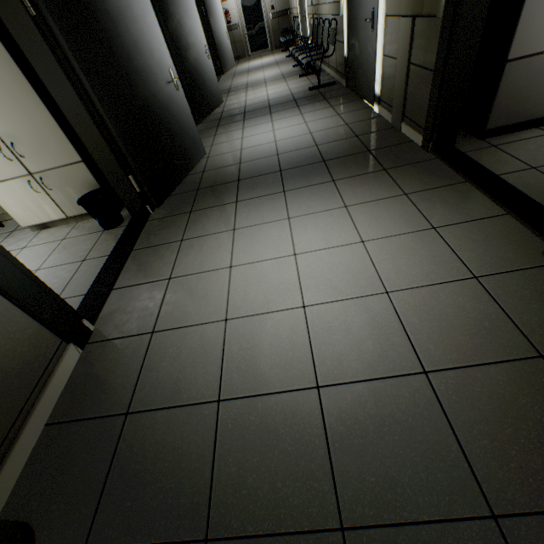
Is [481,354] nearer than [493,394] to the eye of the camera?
No

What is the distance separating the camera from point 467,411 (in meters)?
1.12

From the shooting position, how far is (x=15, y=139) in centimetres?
259

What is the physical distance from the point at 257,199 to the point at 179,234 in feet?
2.75

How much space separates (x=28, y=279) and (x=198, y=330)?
38.4 inches

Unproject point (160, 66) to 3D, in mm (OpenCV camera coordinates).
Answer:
(-1248, -2292, 3037)

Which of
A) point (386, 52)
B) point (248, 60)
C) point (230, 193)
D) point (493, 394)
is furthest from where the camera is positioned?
point (248, 60)

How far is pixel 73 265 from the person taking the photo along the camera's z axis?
259cm

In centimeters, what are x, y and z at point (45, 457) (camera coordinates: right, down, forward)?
(-112, 92, 135)

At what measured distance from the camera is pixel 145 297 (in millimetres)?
2051

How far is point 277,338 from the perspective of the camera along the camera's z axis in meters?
1.56

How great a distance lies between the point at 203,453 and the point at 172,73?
3.84 metres

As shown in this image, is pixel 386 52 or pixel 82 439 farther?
pixel 386 52

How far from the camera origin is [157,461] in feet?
4.04

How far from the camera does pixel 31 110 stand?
7.99 ft

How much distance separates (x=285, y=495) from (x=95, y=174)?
3.27 metres

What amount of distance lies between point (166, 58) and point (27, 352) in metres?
3.34

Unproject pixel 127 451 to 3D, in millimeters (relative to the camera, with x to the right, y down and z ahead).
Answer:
(-686, 851, 1287)

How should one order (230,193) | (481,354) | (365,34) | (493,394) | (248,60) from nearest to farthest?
(493,394), (481,354), (230,193), (365,34), (248,60)

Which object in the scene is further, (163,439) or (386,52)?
(386,52)

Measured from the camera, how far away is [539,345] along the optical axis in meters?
1.25

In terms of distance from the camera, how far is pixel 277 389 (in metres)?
1.35

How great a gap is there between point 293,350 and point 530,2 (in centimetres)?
302
